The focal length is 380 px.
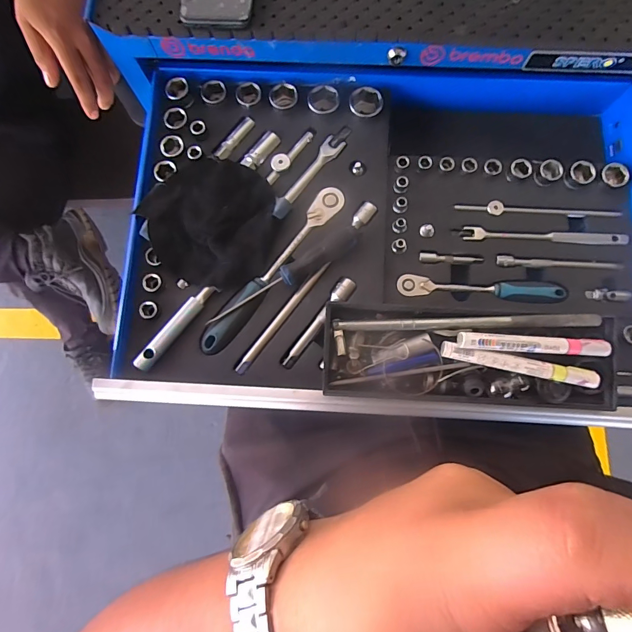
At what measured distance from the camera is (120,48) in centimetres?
42.6

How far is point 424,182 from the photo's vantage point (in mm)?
448

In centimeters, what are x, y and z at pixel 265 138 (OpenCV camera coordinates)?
(-6.2, -21.7, 46.0)

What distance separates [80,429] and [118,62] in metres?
1.26

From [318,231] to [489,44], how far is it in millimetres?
266

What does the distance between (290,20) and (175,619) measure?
50.8 cm

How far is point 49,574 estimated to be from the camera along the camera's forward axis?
121.9 centimetres

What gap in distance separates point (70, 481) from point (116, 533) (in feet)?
0.78

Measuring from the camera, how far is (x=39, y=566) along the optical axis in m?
1.22

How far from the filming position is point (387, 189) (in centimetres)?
45.1

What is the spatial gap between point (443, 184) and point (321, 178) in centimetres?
14.6

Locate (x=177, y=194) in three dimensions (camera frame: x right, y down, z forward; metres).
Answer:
(-0.159, -0.139, 0.430)

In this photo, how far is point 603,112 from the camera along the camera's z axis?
48.9 centimetres

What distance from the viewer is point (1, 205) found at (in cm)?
84.1

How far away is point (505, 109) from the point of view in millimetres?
515

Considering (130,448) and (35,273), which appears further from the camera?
(130,448)

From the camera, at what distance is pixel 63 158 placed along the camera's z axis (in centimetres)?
93.2

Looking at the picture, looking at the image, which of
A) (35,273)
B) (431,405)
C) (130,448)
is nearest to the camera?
(431,405)

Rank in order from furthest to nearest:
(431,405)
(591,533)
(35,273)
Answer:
(35,273), (431,405), (591,533)

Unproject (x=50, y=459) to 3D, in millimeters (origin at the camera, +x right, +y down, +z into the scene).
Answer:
(-916, 494, 1298)

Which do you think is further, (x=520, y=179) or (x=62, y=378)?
(x=62, y=378)

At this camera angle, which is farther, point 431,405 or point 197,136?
point 197,136

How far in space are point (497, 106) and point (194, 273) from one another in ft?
1.51
